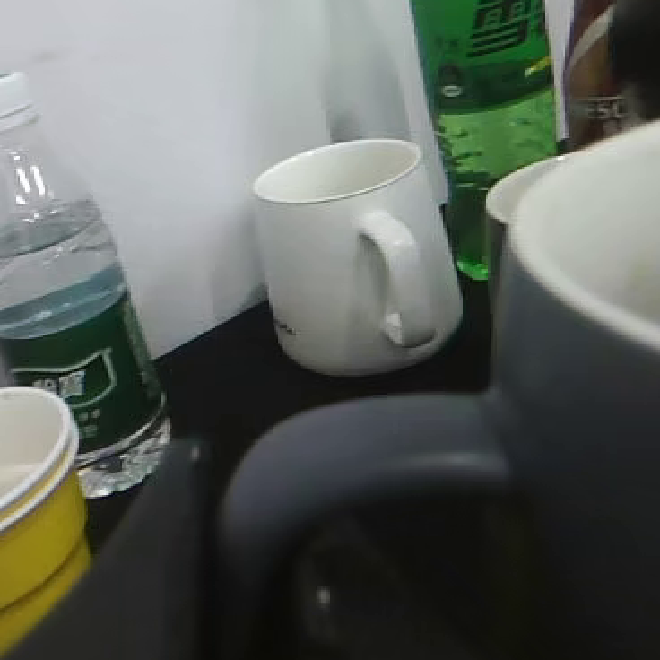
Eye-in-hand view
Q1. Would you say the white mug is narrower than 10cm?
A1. Yes

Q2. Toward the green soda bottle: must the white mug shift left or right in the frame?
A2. Right

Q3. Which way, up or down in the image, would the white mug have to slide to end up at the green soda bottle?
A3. Up

